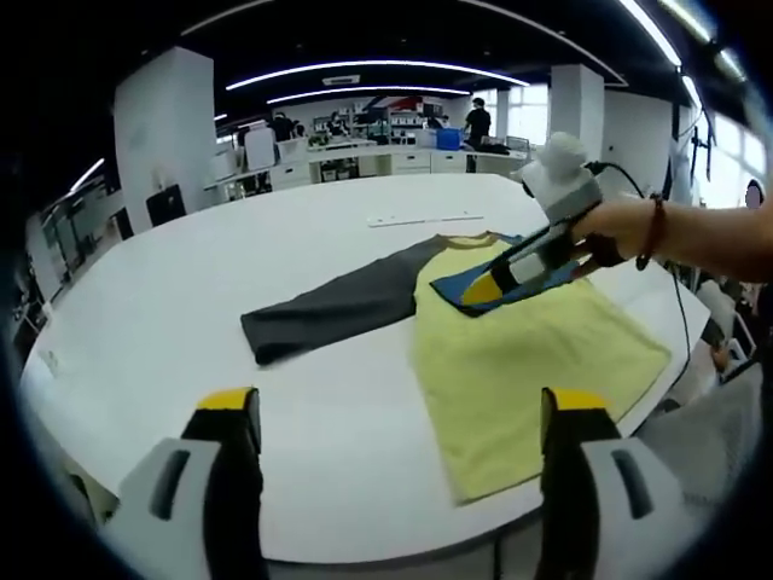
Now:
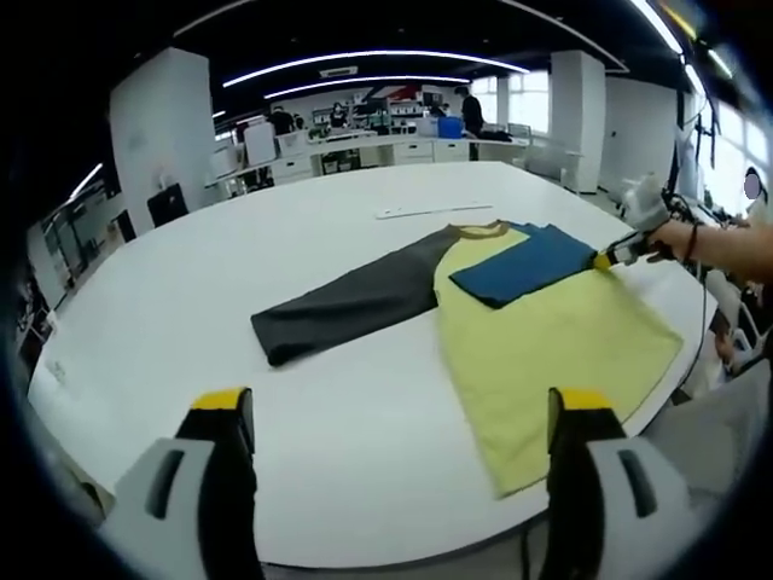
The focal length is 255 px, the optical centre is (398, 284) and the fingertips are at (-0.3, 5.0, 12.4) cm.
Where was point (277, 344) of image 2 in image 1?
[265, 343]
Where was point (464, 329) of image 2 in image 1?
[439, 336]
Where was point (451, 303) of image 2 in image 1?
[428, 310]
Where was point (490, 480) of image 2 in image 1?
[452, 487]
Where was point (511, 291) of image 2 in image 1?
[491, 300]
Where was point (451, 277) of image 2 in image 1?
[431, 284]
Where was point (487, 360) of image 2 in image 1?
[460, 366]
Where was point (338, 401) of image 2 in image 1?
[320, 400]
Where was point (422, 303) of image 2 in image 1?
[403, 309]
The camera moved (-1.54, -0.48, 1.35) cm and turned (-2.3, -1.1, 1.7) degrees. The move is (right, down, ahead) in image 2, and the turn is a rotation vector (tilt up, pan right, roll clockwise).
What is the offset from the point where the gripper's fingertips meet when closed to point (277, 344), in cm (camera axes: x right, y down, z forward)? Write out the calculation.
Match in image 1: (265, 343)
Lens distortion: too large to triangulate
Estimated depth: about 26.7 cm
Right of the camera: about -14.0 cm
Down from the camera: about 6.9 cm
From the fingertips = (right, down, depth) - fingertips = (-14.0, 6.9, 26.7) - (-0.3, 5.0, 12.4) = (-13.7, 1.9, 14.3) cm
Between the fingers? no
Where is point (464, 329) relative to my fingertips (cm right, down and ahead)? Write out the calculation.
Match in image 1: (439, 336)
Lens distortion: too large to triangulate
Estimated depth: about 28.4 cm
Right of the camera: about 7.6 cm
Down from the camera: about 5.1 cm
From the fingertips = (right, down, depth) - fingertips = (7.6, 5.1, 28.4) - (-0.3, 5.0, 12.4) = (7.9, 0.1, 16.0) cm
Between the fingers? no
